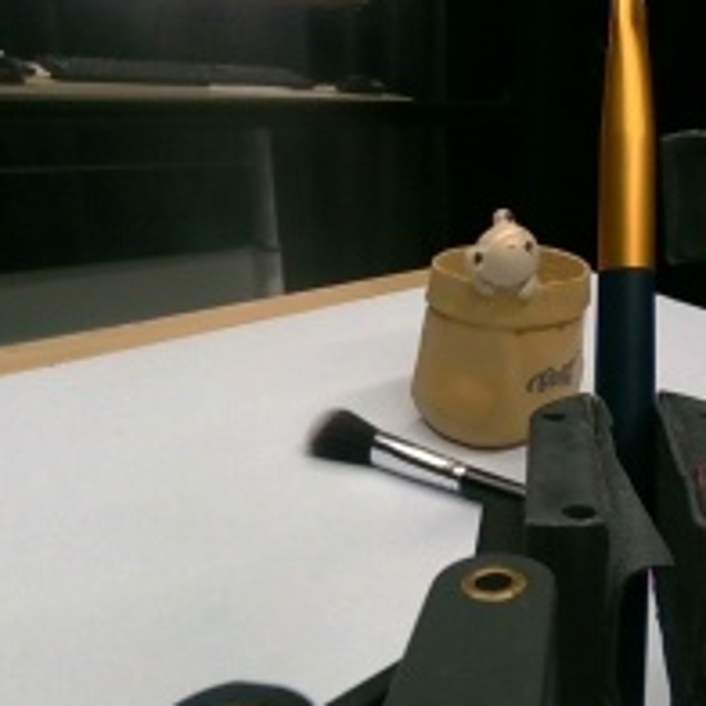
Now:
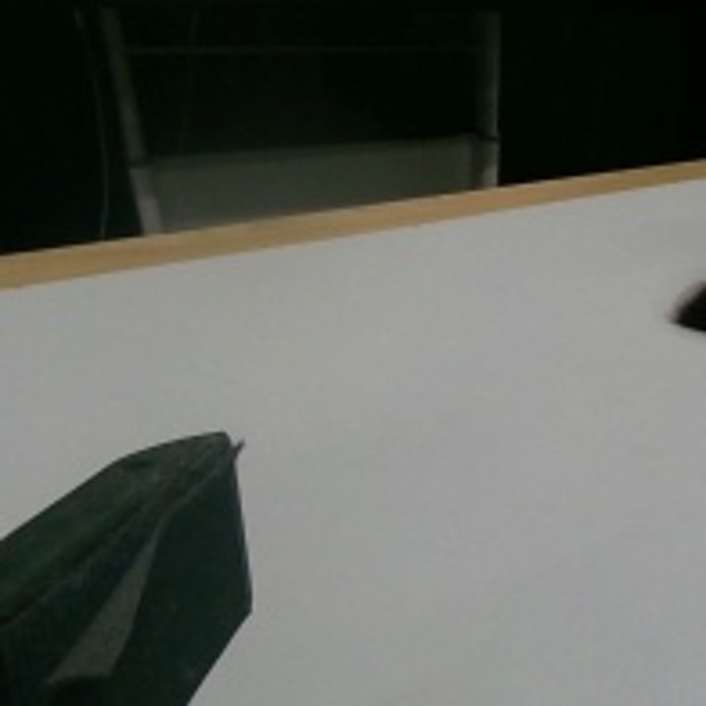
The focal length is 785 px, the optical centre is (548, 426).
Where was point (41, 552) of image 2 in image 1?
on the gripper
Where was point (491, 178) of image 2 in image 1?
[275, 287]
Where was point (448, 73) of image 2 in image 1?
[220, 188]
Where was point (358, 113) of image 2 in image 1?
[123, 231]
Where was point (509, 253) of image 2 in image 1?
[152, 390]
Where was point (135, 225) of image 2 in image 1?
out of view
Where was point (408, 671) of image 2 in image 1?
out of view
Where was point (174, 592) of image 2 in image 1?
on the gripper
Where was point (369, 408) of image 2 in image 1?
out of view
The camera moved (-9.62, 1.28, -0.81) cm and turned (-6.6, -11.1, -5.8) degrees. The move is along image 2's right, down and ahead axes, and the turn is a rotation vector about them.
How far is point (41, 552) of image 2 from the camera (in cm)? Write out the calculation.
In image 1: it moves with the camera, so can't triangulate
Depth ≈ 6.2 cm
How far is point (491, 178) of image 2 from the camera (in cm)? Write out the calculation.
In image 1: (275, 287)
Lens distortion: small
Without the rotation = (275, 287) rotated by (6.6, 11.1, 5.8) degrees = (451, 181)
Parallax in x = 451 - 491 = -40 px
Pixels from centre = 451 - 548 = -97 px
Depth = (focal length × move right - pixels from centre × move ahead) / parallax = (785 × (-9.62) - (-97) × (-0.81)) / (-40) = (-7551.7 - 78.57) / (-40) = -7630.27 / (-40) = 190.8 cm
